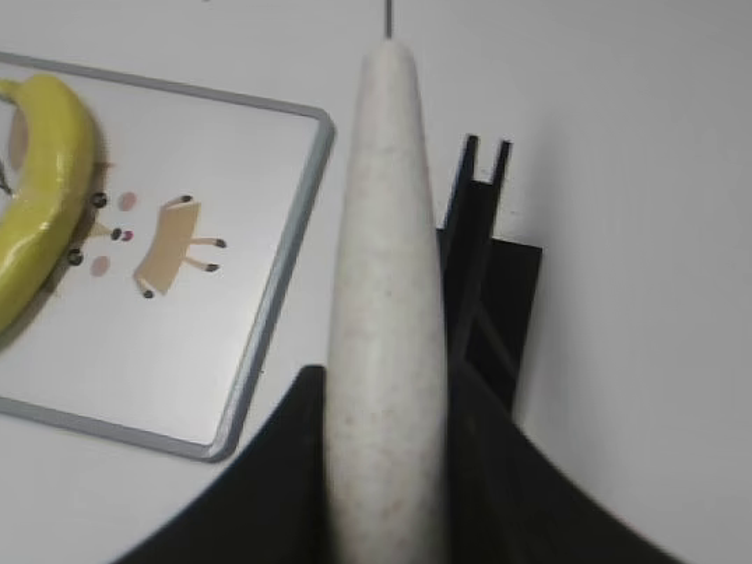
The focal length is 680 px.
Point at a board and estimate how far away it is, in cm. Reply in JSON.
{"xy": [137, 349], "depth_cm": 39.3}
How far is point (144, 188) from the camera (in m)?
0.428
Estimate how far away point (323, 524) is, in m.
0.096
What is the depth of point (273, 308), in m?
0.399
